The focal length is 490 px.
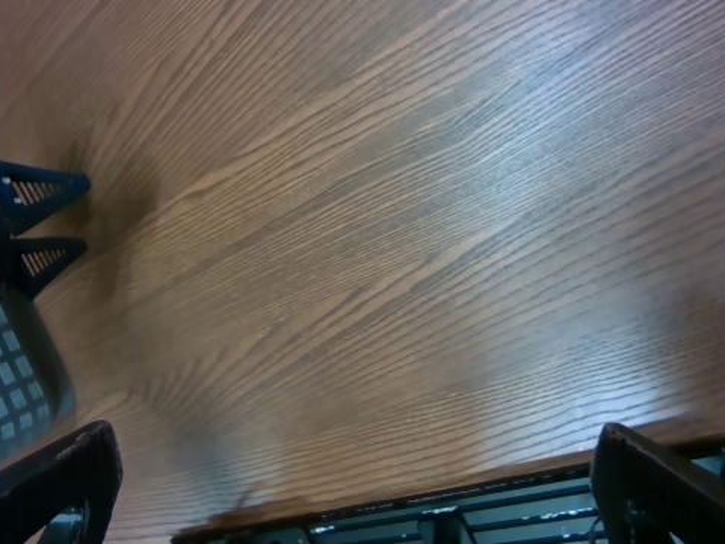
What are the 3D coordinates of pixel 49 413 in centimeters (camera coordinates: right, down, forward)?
(-40.3, 18.2, 61.8)

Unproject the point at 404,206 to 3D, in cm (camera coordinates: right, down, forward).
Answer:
(3.5, -5.5, 41.0)

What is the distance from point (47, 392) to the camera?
2.022 ft

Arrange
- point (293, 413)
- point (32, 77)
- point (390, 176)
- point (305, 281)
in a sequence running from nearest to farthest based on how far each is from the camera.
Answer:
point (390, 176) → point (305, 281) → point (293, 413) → point (32, 77)

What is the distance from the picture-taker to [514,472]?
42.4 centimetres

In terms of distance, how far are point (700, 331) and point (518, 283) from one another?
125 mm

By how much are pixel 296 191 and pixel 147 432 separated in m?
0.387

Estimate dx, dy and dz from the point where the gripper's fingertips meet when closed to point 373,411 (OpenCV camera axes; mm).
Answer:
(13, 99, 374)

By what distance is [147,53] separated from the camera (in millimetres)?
481

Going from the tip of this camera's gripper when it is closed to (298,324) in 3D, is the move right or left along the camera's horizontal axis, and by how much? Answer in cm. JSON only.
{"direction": "left", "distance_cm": 6.1}

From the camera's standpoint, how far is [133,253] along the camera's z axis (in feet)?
1.806

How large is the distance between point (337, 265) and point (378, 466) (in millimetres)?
203

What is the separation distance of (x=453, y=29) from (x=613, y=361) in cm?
27.6

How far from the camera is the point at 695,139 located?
32.0 cm

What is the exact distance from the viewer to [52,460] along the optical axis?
0.246 feet

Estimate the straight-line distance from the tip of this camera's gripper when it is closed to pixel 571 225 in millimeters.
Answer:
316

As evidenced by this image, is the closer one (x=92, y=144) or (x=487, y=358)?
(x=487, y=358)

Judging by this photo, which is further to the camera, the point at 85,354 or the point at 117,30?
the point at 85,354

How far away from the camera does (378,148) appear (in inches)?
16.04

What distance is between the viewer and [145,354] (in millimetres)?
581

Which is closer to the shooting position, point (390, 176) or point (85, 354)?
point (390, 176)

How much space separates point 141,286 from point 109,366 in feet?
0.442

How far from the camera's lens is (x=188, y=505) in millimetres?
614

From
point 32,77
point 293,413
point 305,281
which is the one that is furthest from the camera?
point 32,77

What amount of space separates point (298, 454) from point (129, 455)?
27.2 cm

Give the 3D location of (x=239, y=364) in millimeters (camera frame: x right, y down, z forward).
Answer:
(-132, 100, 525)

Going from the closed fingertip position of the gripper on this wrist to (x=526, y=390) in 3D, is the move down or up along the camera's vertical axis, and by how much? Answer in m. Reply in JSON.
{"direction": "down", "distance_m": 0.063}
